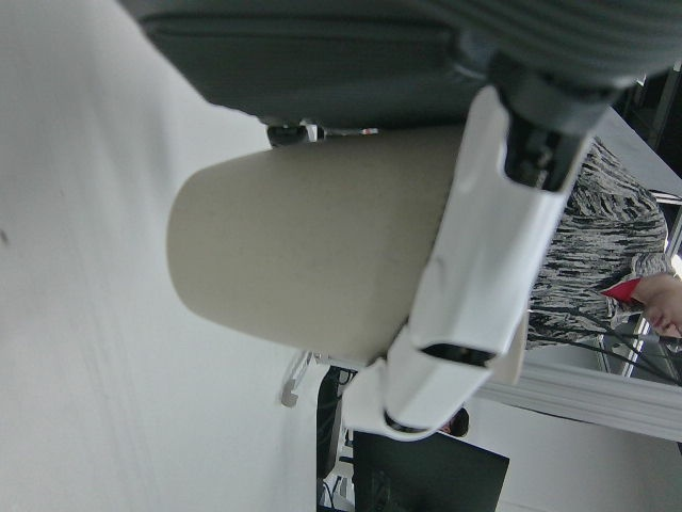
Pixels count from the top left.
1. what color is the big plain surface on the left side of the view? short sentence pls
The surface is white or pale grey.
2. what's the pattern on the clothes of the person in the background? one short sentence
It's a streaky black and white pattern.
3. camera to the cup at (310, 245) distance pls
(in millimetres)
121 mm
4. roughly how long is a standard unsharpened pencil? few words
About 19 cm
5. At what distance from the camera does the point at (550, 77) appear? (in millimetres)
71 mm
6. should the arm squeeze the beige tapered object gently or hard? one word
Gently
